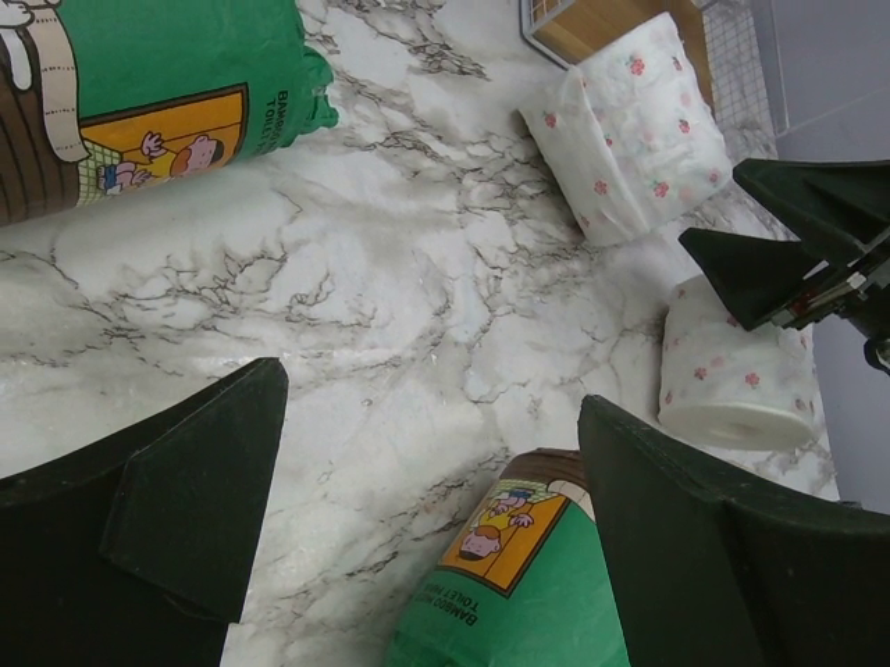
[request] Side of the white roll @ (740,388) with respect to the end effector: left or right?
[reply] Right, judging by the image.
[request] Is the green roll @ (131,96) rightward of where the gripper currently is? (Y/N)
[reply] N
[request] Robot self-check: advance 6 cm in gripper direction; still short of the white roll @ (740,388)? (Y/N)
[reply] Y
[request] Is the green roll @ (131,96) beyond where the jaws end up after a 9.4 cm advance along their pointing direction? (Y/N)
[reply] N
